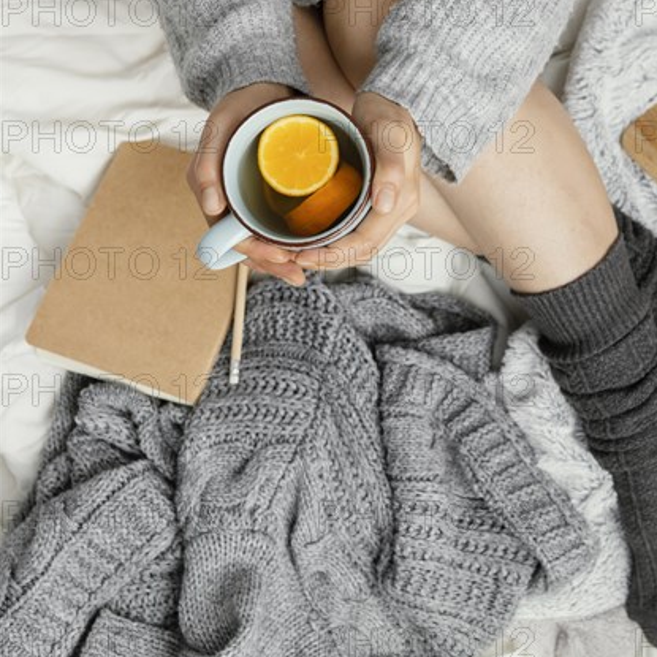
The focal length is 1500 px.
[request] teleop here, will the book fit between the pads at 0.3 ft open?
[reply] nope
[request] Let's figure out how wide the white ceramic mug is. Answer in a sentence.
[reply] It measures about 0.3 ft.
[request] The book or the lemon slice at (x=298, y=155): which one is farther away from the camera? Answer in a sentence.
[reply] That's the book.
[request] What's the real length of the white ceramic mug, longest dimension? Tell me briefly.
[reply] About 0.4 ft.
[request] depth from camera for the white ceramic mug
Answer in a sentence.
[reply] It's roughly 3.2 ft from the lens.
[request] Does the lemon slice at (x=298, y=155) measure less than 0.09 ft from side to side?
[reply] nope
